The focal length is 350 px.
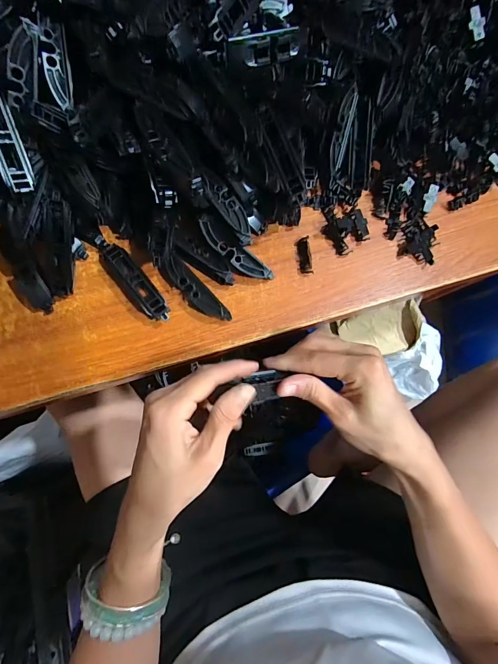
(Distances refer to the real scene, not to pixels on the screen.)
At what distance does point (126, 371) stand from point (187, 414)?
0.316 ft

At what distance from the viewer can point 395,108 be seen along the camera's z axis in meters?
0.306

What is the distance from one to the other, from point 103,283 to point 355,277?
229 mm

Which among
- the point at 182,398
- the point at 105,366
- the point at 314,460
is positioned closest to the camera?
the point at 182,398

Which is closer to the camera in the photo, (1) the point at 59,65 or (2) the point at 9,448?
(1) the point at 59,65

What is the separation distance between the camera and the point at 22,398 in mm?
280

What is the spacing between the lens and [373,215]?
340mm

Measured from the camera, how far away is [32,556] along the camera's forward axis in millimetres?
537

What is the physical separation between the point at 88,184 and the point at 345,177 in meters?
0.221

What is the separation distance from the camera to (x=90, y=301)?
0.300 meters

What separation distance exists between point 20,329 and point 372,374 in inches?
11.11

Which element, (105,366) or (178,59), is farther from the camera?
(105,366)

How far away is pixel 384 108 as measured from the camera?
304mm

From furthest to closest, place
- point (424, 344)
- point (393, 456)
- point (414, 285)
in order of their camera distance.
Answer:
point (424, 344)
point (414, 285)
point (393, 456)

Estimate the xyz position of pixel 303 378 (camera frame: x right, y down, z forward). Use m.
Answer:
(0.040, 0.034, 0.254)

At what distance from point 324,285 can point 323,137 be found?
13.1 centimetres

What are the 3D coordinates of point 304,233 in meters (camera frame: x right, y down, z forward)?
(0.053, -0.094, 0.328)

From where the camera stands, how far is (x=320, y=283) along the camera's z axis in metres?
0.324

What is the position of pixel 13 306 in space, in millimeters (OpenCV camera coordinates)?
(-199, -22, 293)

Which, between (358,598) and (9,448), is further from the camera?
(9,448)

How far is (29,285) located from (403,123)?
1.165 feet

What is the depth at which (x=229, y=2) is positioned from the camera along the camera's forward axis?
0.831 ft

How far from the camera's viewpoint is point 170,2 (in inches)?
9.36
